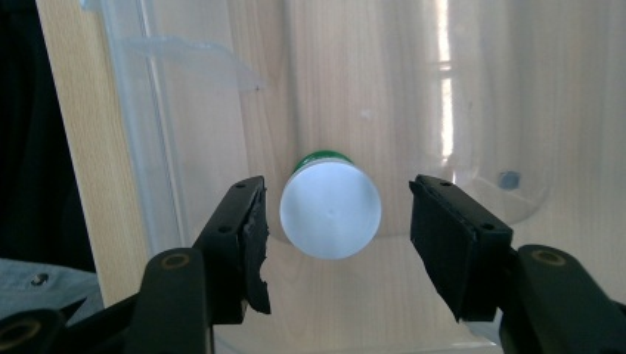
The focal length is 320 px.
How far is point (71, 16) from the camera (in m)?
0.167
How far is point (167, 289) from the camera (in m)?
0.058
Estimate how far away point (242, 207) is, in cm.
8.4
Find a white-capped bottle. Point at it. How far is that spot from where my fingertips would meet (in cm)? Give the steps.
Where the fingertips would meet: at (337, 195), depth ≈ 11.2 cm
White-capped bottle: at (329, 207), depth ≈ 12.5 cm
Ahead = object depth - fingertip depth = 12.5 - 11.2 = 1.3 cm
Right of the fingertips ≈ -0.2 cm
Down from the fingertips ≈ 0.5 cm
Total distance = sqrt(ahead^2 + right^2 + down^2) = sqrt(1.3^2 + (-0.2)^2 + 0.5^2) = 1.4 cm
